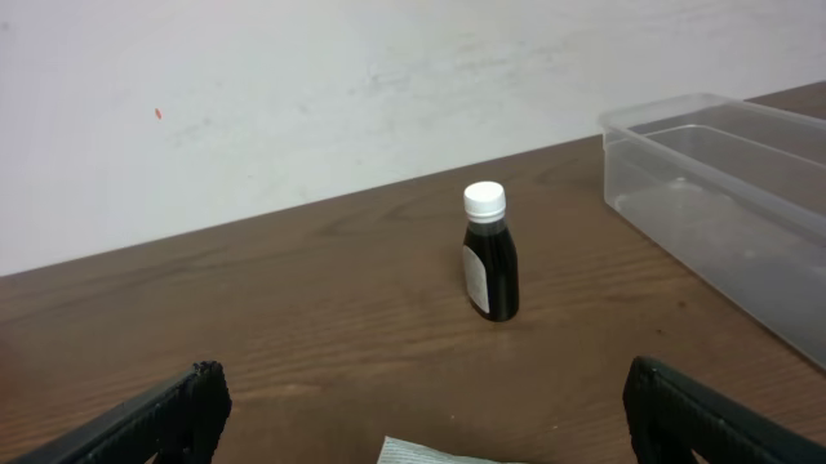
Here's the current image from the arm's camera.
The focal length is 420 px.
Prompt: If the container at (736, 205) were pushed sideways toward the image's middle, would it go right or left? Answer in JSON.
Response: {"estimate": "left"}

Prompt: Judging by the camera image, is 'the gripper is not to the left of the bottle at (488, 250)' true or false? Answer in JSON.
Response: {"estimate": "false"}

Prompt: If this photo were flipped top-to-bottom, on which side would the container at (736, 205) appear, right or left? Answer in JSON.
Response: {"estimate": "right"}

